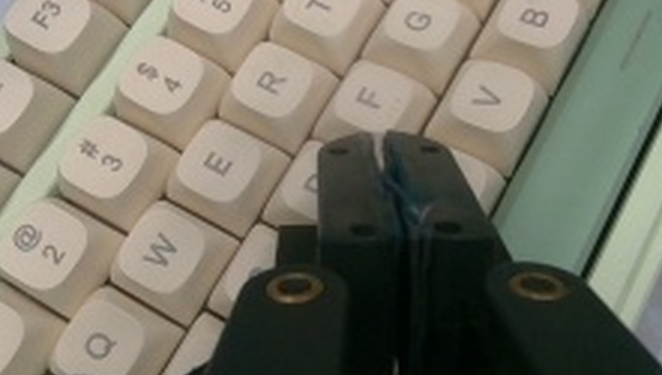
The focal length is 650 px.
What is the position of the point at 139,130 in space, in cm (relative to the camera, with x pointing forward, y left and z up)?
(12.7, 3.7, 1.1)

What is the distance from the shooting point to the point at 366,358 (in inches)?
3.31

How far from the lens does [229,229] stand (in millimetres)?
118

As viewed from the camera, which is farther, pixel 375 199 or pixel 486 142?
pixel 486 142

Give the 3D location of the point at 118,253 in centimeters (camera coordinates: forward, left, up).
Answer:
(11.5, 3.8, -1.2)

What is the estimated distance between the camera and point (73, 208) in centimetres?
12.1

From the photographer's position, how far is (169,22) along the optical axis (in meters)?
0.13

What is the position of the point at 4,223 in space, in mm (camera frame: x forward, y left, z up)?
(124, 62, -7)

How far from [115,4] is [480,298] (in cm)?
9.8

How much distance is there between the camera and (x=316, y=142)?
0.12 meters

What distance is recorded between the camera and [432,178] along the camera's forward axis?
9.4 cm

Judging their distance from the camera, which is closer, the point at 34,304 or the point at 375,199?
the point at 375,199

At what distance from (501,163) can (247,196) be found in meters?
0.05

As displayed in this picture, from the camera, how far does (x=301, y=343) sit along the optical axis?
0.220 feet

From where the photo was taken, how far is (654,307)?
0.13m

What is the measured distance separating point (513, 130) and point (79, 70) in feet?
0.28

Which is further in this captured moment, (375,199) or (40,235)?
(40,235)

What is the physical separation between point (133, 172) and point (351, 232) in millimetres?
53

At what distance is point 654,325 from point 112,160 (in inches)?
4.26

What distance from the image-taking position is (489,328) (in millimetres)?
74
